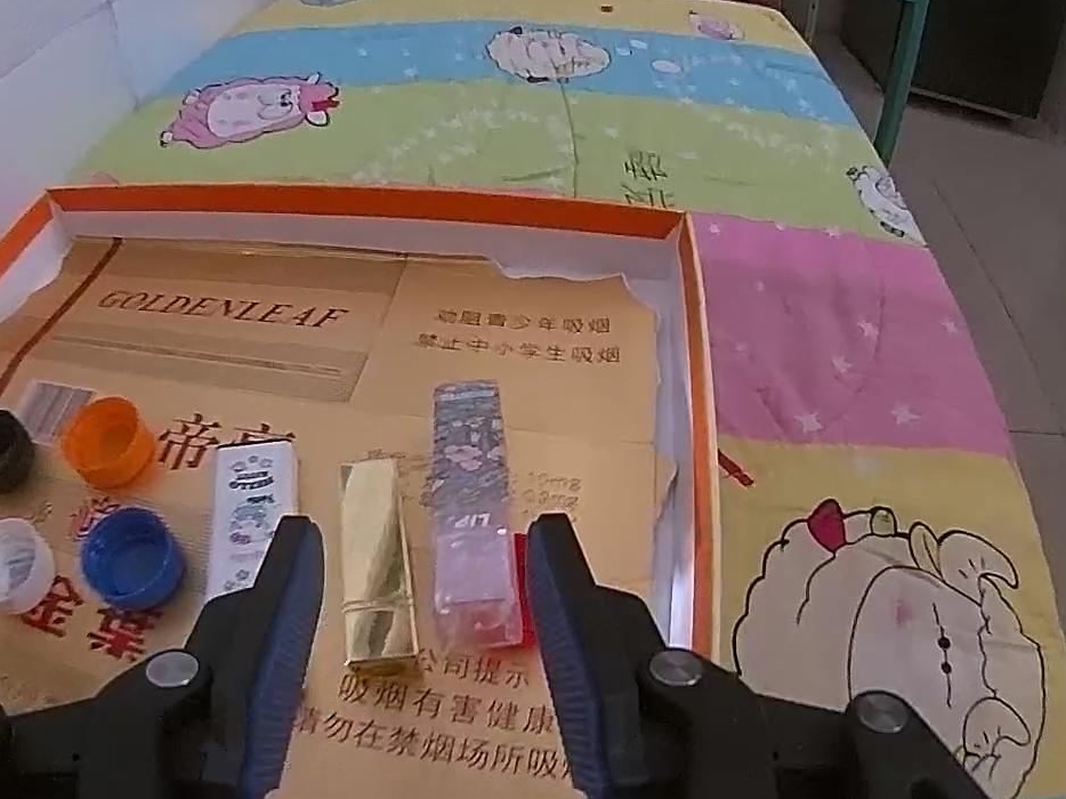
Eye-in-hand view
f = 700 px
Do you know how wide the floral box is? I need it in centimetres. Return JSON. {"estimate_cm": 2.0}
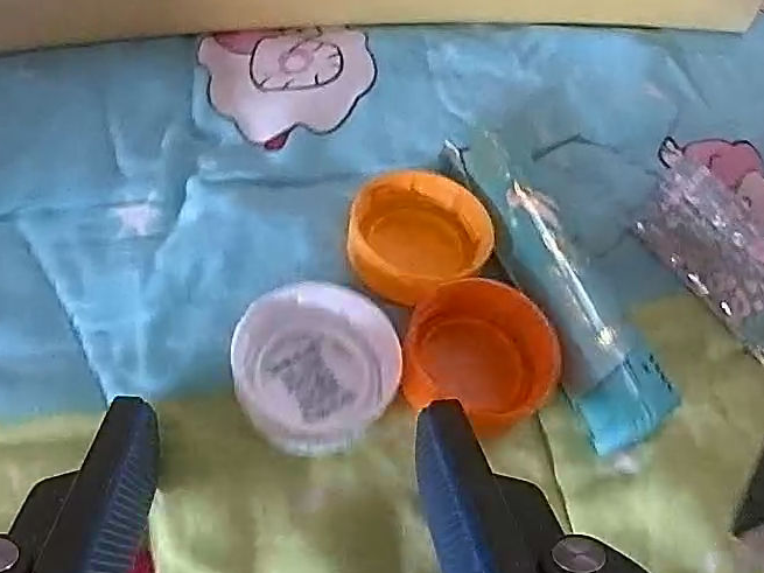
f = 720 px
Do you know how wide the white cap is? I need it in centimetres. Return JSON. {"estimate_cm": 3.1}
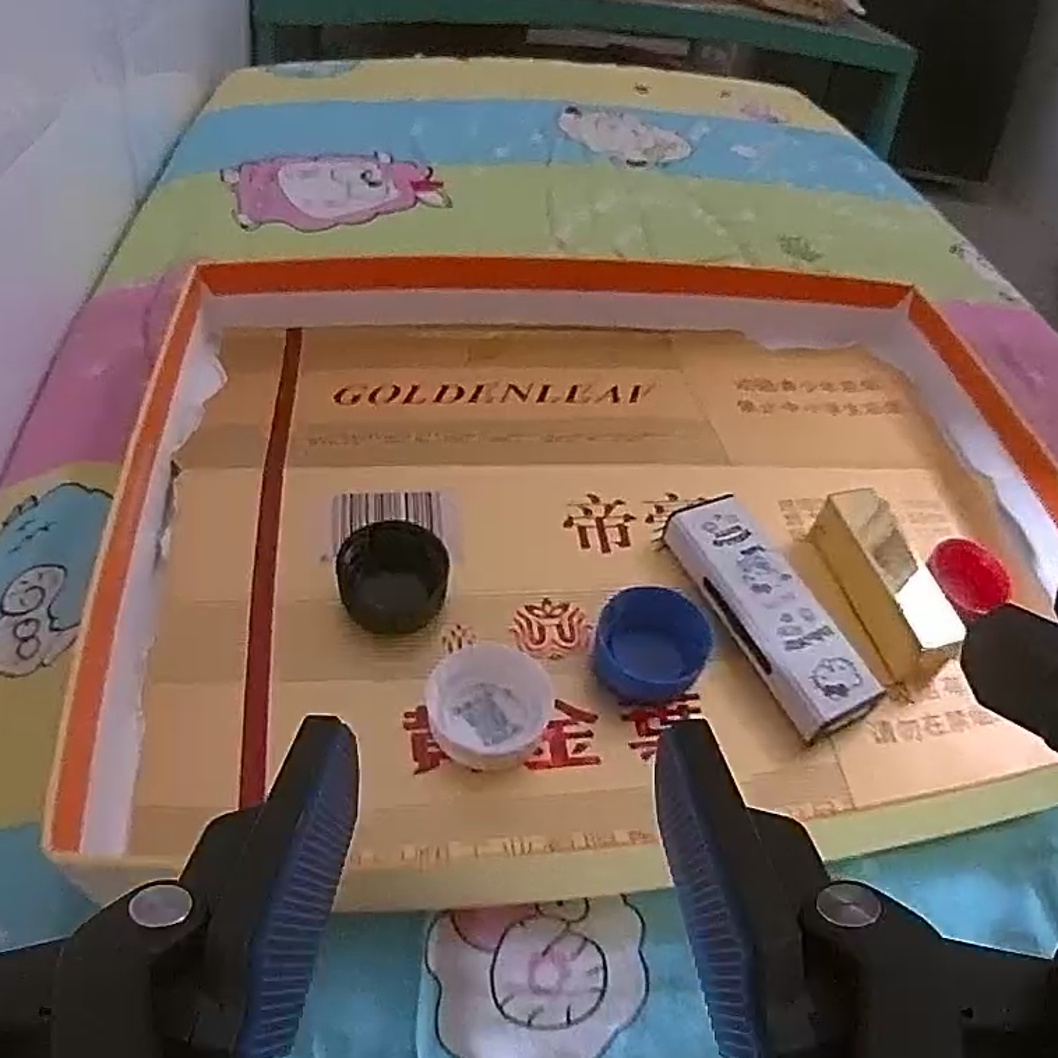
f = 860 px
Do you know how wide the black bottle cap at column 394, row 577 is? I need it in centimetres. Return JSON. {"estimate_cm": 3.0}
